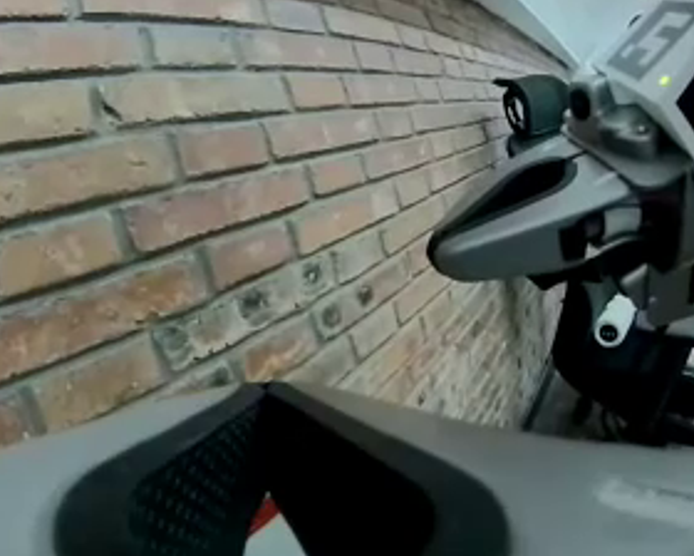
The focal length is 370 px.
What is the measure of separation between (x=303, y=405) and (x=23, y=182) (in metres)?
0.27

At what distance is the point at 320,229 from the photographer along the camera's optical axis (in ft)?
1.55

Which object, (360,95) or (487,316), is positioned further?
(487,316)

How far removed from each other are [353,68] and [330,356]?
42.9 cm

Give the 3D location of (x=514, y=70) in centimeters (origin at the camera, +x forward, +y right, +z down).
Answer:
(133.4, 69.9, -77.8)

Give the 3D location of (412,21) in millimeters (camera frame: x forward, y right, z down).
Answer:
(696, 167, -536)

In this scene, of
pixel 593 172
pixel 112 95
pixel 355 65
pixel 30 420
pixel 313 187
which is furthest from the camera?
pixel 355 65

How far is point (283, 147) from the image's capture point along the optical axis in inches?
16.48

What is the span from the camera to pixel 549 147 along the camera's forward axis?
0.715ft

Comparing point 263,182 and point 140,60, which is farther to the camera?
point 263,182

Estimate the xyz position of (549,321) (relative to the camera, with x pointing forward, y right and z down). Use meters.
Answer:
(1.531, 0.826, 0.191)

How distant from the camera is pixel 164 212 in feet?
1.01

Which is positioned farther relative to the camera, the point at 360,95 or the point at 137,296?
the point at 360,95

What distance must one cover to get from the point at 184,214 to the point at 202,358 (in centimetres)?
14.3

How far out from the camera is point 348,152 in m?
0.52

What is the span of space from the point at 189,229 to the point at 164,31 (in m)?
0.21

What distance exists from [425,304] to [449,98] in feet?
1.58

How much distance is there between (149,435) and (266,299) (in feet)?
1.10

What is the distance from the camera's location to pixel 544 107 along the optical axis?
33.64 inches

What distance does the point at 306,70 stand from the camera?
1.476 feet

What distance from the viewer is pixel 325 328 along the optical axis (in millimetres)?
486

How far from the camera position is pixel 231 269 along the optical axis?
36.9 centimetres

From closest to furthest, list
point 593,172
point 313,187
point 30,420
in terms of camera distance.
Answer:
point 593,172
point 30,420
point 313,187
